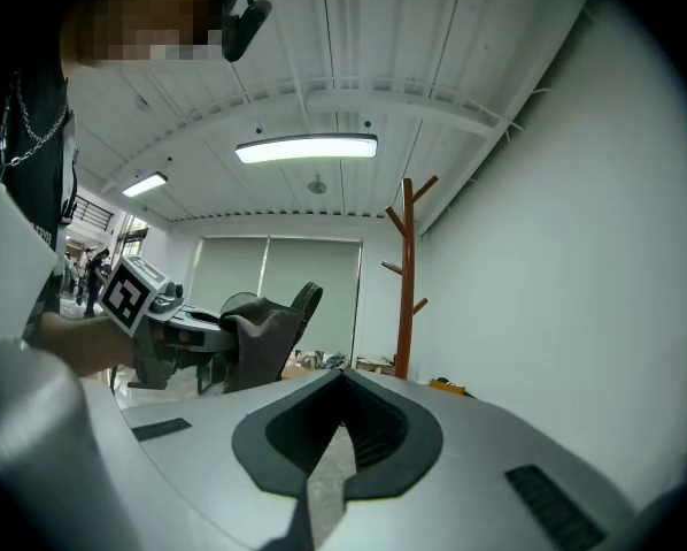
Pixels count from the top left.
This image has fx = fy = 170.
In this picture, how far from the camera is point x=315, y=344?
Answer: 2.58 m
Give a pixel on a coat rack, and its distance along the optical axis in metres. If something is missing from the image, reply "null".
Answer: x=407, y=288, 0.42 m
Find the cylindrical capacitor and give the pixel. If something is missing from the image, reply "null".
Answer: null
